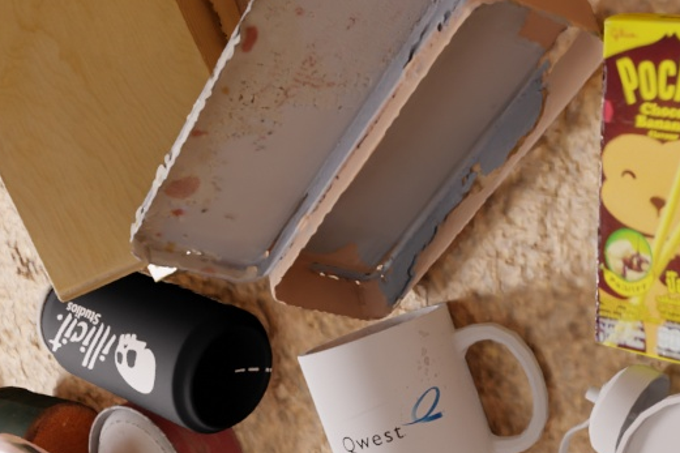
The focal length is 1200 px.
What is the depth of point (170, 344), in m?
0.717
